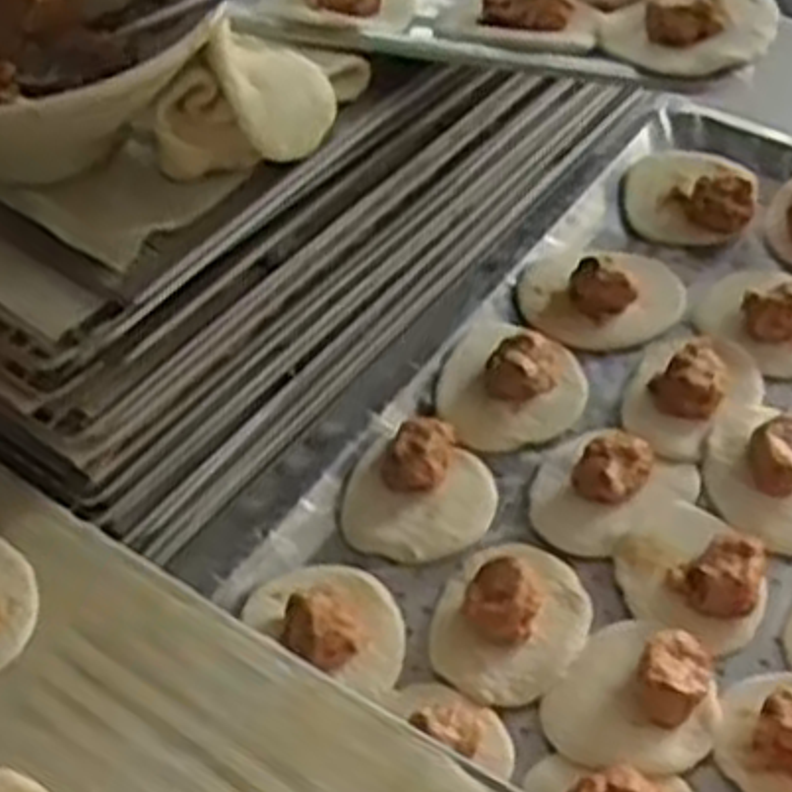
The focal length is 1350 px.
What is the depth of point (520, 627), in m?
0.703
